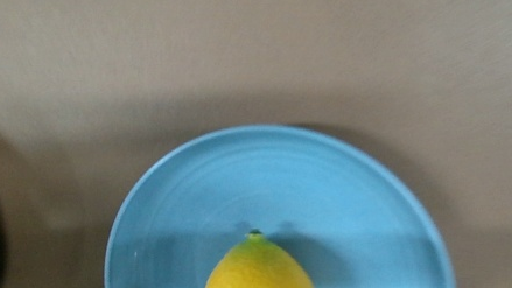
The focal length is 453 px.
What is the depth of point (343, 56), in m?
0.247
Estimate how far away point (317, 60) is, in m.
0.250
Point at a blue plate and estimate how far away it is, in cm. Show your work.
Pixel: (390, 230)
Opposite edges: (104, 281), (454, 281)
Apparent size = 454 - 104 = 350 px
Physical size ≈ 20.1 cm
Depth = focal length * physical size / apparent size = 453 * 20.1 / 350 = 26.0 cm
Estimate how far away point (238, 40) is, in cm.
25.6
